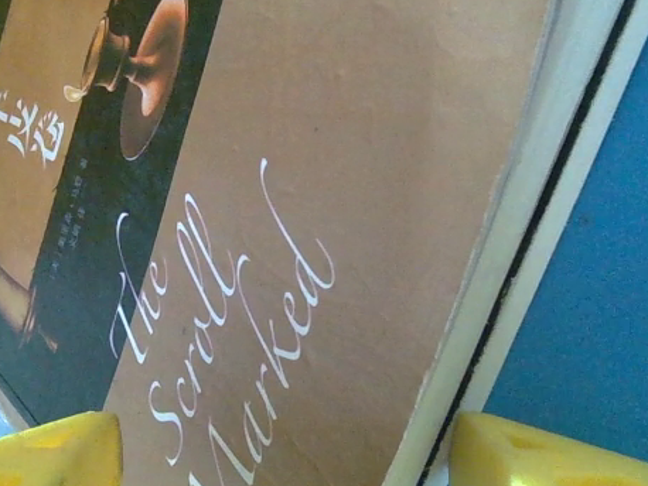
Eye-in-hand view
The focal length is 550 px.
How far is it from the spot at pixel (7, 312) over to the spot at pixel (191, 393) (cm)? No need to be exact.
Roughly 8cm.
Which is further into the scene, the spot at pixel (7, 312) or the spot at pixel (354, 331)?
The spot at pixel (7, 312) is the more distant one.
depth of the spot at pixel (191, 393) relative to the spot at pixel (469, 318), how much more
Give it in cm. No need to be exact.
2cm, approximately.
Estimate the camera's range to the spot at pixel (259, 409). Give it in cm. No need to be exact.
Maybe 9cm.
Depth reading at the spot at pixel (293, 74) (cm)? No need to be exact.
Looks like 9cm.
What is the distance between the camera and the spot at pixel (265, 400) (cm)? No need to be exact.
Approximately 9cm.
